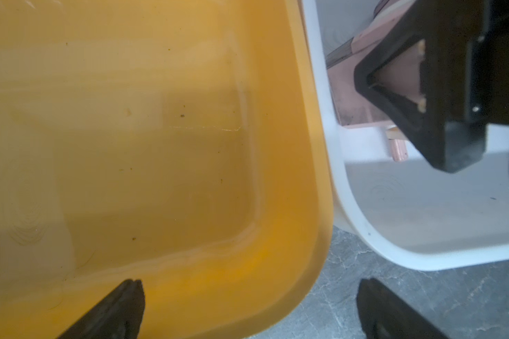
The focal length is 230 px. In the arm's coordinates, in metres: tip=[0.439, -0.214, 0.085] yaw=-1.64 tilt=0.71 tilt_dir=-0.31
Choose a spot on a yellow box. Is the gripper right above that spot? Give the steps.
Yellow box: pixel (99, 128)
Going straight down, the gripper lands at: (229, 257)
Gap right in the image ≈ -0.093 m
Gap up in the image ≈ 0.084 m
Image right, in the arm's axes = (cos(yaw), sin(yaw)) = (cos(-1.64), sin(-1.64)) = (-0.069, -0.998)
Image up, in the arm's axes = (-sin(yaw), cos(yaw)) = (0.998, -0.069)
Move = gap right · image right + gap up · image up = -0.093 · (-0.069, -0.998) + 0.084 · (0.998, -0.069) = (0.090, 0.087) m
New position = tip + move = (0.439, -0.214) + (0.090, 0.087) = (0.529, -0.127) m
Distance to move = √(0.090² + 0.087²) = 0.125 m
Lined up (within 0.02 m)? 0.125 ≥ 0.02, so no
